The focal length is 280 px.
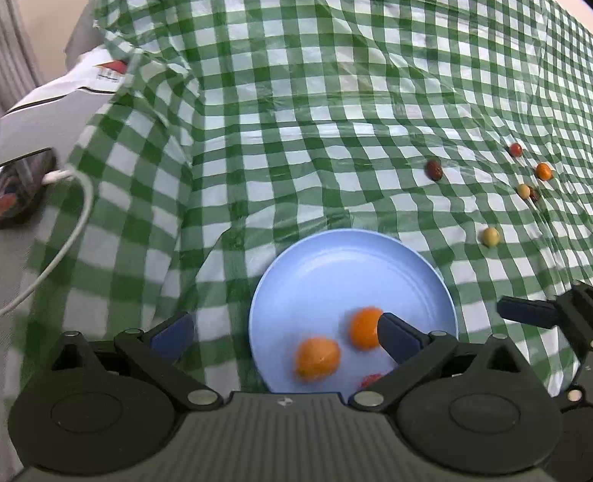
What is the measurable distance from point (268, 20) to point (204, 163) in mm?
286

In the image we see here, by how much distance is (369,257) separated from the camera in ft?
0.968

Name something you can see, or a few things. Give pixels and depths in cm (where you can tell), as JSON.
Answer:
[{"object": "phone", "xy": [14, 190]}, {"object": "dark red date", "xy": [434, 170], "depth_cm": 38.5}, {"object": "blue plate", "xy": [345, 259], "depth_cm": 29.3}, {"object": "white cable", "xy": [88, 200]}, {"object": "red fruit", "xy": [370, 380]}]

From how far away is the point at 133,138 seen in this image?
0.874 feet

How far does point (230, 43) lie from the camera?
1.285 feet

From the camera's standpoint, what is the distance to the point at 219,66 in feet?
1.356

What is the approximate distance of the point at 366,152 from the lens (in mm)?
412

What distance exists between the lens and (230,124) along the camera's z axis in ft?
1.440

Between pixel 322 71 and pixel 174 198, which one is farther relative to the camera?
pixel 322 71

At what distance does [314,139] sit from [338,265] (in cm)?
22.7

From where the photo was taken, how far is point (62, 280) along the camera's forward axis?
0.504ft

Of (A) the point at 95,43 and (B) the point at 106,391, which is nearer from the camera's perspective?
(B) the point at 106,391

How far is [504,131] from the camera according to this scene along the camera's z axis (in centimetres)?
47.3

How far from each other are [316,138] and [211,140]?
16.8cm

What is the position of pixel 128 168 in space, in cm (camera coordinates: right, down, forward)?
(-17.7, -7.8, 25.5)

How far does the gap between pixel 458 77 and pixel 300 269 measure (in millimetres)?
558

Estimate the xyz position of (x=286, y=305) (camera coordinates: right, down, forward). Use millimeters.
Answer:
(-10, 61, 261)

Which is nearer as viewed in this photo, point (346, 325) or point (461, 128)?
point (346, 325)
